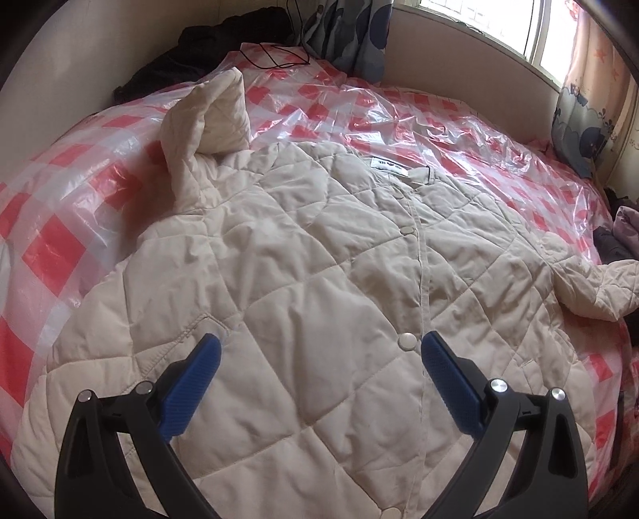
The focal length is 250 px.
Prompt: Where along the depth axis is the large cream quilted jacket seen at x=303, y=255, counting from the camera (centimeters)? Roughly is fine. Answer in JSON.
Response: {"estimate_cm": 21}

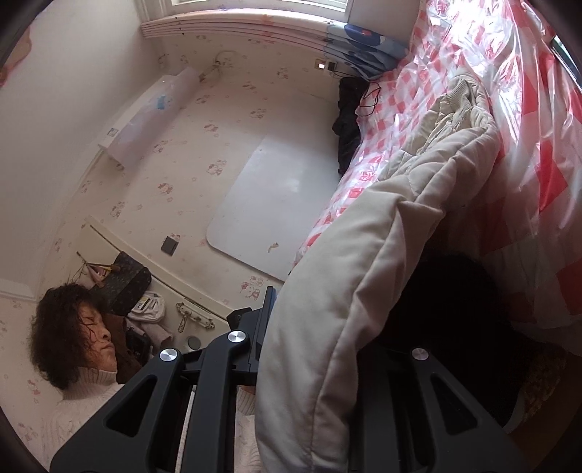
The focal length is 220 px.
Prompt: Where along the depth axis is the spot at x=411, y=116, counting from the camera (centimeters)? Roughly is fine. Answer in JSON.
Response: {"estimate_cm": 68}

